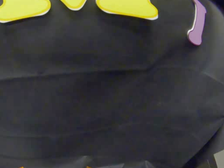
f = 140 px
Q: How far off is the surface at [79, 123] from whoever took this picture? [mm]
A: Approximately 482 mm.
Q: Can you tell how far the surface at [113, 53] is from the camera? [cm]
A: Approximately 35.9 cm.
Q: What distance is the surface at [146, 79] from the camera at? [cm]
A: Approximately 46.1 cm.
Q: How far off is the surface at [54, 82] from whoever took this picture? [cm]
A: Approximately 34.8 cm.
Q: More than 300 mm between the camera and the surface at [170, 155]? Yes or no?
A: Yes.
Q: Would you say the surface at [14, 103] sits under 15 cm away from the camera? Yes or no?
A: No.
